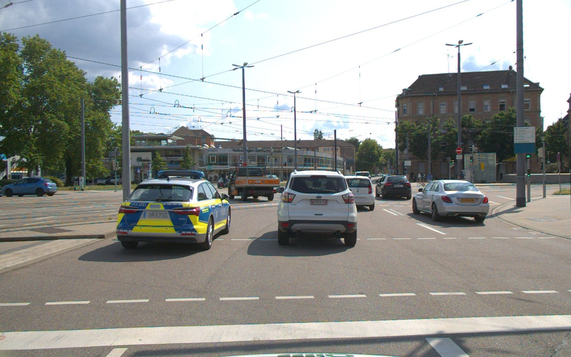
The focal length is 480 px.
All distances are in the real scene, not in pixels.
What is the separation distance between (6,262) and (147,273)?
2.70 m

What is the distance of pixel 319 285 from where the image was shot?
6.98 meters

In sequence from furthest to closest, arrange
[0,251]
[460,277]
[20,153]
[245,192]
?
[20,153], [245,192], [0,251], [460,277]

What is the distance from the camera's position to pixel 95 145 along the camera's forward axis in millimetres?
71853

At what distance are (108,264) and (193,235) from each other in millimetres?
1578

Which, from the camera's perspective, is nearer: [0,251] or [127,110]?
[0,251]

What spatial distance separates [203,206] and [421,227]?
8.02m

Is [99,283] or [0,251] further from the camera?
[0,251]

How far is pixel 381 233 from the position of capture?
44.4 feet

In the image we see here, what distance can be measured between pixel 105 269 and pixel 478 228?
37.0 feet

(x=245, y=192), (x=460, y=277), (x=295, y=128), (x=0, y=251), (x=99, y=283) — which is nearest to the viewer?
(x=99, y=283)

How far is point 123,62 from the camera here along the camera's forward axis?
14930mm

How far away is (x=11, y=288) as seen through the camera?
6.64 metres

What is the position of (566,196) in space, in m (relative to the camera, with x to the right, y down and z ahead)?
(16.86, 1.23, 29.29)

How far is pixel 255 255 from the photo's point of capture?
9353 mm

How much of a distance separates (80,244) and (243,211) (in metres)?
10.0

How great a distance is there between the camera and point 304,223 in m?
10.1

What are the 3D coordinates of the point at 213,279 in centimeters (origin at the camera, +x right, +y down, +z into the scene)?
(-116, 150, 724)

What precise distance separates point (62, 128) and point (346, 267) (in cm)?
6244

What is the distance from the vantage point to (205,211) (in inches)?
375

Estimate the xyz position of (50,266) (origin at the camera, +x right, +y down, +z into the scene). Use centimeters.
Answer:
(-404, 146, 810)

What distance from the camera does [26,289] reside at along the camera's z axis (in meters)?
6.49

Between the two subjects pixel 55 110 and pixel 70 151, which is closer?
pixel 55 110
